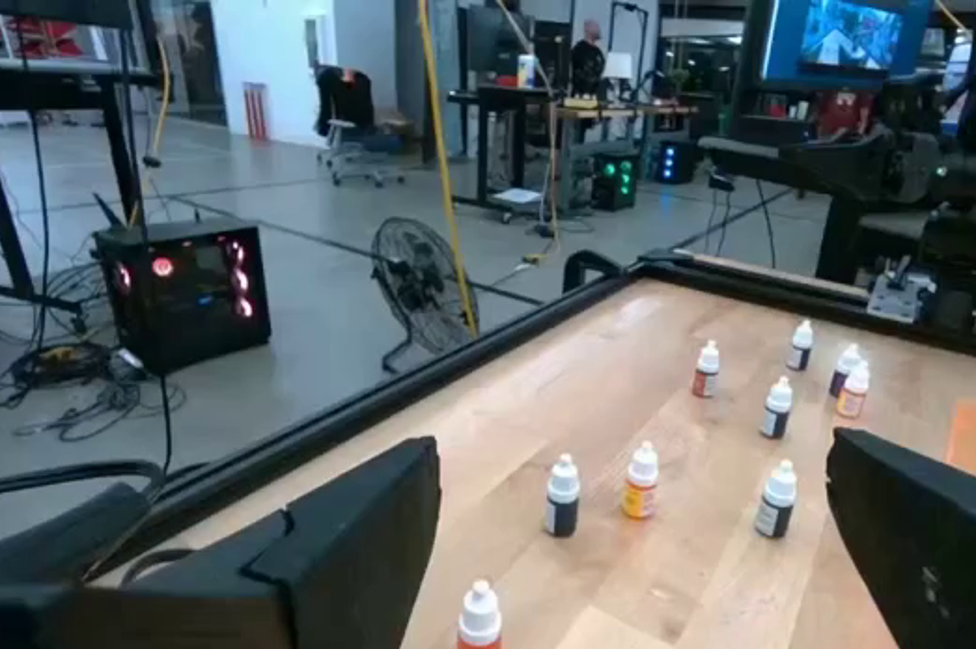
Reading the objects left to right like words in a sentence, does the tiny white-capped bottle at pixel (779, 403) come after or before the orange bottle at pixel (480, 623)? After.
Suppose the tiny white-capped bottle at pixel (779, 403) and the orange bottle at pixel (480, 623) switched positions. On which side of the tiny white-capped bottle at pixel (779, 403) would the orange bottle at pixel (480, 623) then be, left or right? Right.
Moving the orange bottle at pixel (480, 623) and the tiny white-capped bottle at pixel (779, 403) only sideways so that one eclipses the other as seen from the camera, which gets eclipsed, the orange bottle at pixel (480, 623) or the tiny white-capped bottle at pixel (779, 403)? The tiny white-capped bottle.
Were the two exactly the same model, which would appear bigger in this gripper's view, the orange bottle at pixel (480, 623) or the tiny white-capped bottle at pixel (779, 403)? The orange bottle.
